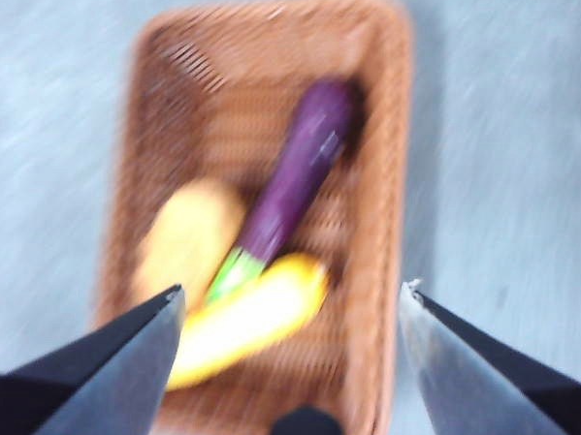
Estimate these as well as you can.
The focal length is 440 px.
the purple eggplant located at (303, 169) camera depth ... 27 cm
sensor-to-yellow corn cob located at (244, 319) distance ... 27 cm
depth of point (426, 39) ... 32 cm
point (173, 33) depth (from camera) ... 31 cm
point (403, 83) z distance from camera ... 26 cm
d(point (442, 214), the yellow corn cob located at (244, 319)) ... 15 cm
